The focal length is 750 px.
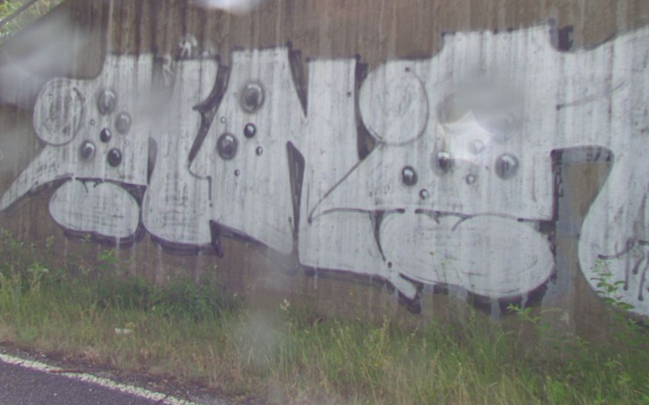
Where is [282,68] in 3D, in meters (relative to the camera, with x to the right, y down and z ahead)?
(-0.37, -1.14, 6.53)

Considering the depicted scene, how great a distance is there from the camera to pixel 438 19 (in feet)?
19.3

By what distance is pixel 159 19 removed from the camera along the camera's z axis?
7100 millimetres

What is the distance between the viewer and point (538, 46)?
5.53m

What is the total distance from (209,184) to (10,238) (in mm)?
2640

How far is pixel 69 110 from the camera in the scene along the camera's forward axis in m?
7.61

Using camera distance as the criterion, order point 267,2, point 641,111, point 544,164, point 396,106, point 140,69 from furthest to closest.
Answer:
point 140,69, point 267,2, point 396,106, point 544,164, point 641,111

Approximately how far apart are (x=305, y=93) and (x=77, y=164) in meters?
2.67

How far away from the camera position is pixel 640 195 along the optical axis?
523 cm

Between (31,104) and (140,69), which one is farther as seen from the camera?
(31,104)

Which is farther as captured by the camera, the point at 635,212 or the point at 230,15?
the point at 230,15

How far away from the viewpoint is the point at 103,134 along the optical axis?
7.48 m

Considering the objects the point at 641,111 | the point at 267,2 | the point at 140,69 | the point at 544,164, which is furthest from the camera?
the point at 140,69

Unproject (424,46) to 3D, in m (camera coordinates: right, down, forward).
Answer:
(0.77, -1.19, 5.97)

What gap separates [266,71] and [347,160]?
110cm

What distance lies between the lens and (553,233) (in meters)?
5.52

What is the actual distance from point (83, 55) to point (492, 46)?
4.18 meters

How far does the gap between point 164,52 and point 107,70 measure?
2.44 feet

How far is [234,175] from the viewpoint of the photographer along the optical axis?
6.84 meters

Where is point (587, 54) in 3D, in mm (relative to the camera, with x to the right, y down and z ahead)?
(1764, -993, 5366)

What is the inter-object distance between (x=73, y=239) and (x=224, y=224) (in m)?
1.83

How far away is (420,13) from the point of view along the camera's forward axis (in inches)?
234

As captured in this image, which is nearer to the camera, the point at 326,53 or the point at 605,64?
the point at 605,64
